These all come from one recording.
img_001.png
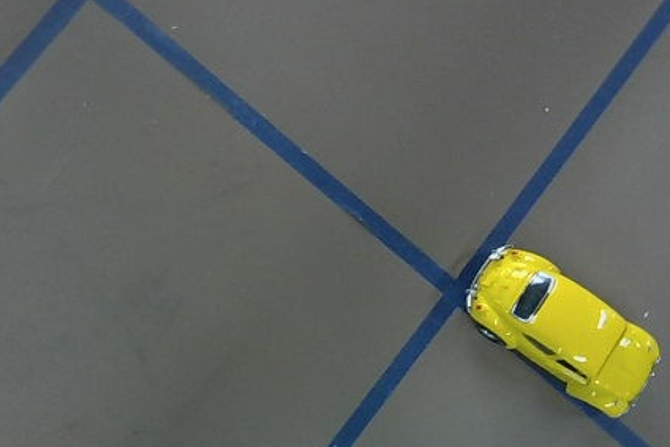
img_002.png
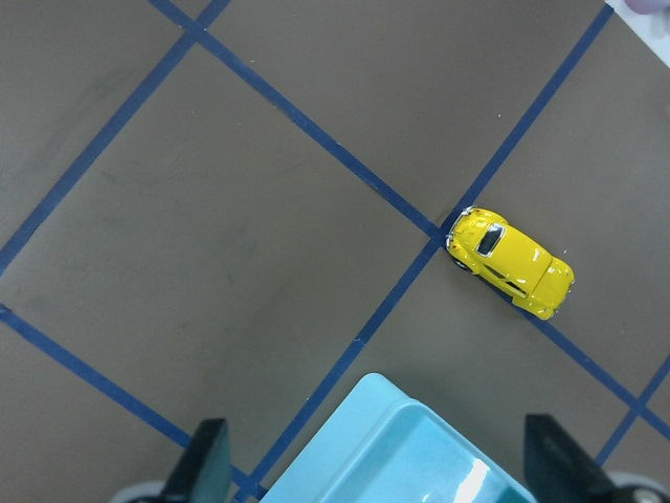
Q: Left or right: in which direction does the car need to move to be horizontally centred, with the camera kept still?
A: Left.
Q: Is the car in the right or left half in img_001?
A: Right.
